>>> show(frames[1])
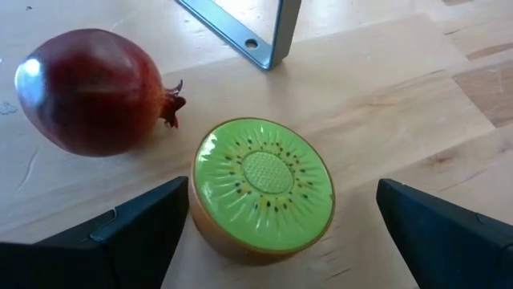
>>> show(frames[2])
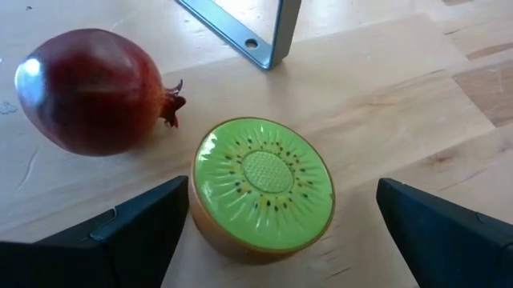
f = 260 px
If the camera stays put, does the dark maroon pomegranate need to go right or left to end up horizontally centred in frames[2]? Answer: right
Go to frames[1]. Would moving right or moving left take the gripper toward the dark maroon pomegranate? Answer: left
